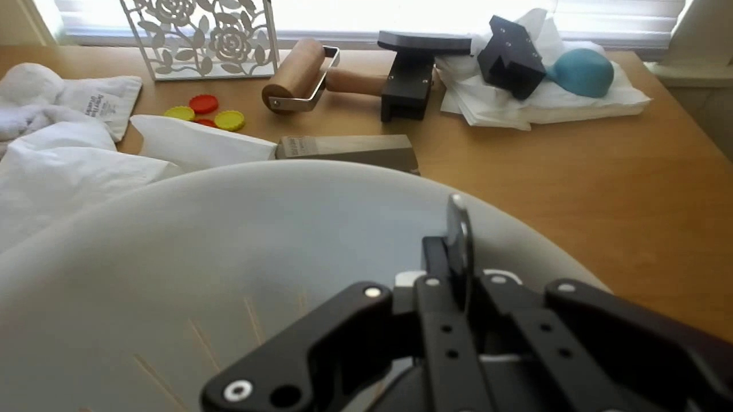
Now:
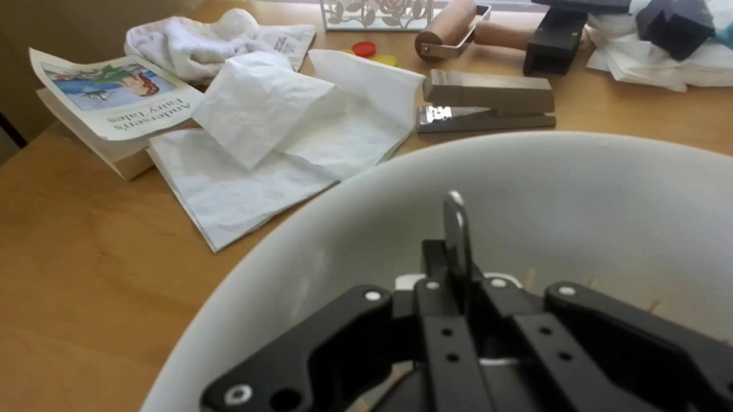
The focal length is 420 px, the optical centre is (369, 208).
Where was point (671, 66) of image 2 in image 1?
[515, 108]
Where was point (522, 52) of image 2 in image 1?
[378, 98]
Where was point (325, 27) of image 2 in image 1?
[153, 78]
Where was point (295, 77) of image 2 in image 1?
[114, 159]
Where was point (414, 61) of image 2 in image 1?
[264, 115]
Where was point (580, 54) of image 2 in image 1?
[433, 95]
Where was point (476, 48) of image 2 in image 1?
[330, 96]
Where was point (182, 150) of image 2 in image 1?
out of view
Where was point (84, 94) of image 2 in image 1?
out of view
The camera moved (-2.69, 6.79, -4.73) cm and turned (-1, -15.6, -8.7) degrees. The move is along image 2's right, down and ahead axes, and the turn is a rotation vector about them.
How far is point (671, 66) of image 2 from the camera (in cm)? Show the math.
Same point in image 1: (515, 108)
Lens distortion: small
With the camera's turn undone = (515, 108) rotated by (1, 15.6, 8.7) degrees = (679, 121)
Parallax in y = 121 - 66 = 55 px
Pixels from centre = 121 - 208 = -87 px
Depth = (focal length · move down - pixels from centre · move ahead) / parallax = (420 · 6.79 - (-87) · (-4.73)) / 55 = (2851.8 - 411.51) / 55 = 2440.29 / 55 = 44.4 cm
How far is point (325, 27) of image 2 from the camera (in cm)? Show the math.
Same point in image 1: (153, 78)
Lens distortion: small
With the camera's turn undone = (153, 78) rotated by (1, 15.6, 8.7) degrees = (302, 61)
Parallax in y = 61 - 27 = 34 px
Pixels from centre = 61 - 208 = -147 px
Depth = (focal length · move down - pixels from centre · move ahead) / parallax = (420 · 6.79 - (-147) · (-4.73)) / 34 = (2851.8 - 695.31) / 34 = 2156.49 / 34 = 63.4 cm
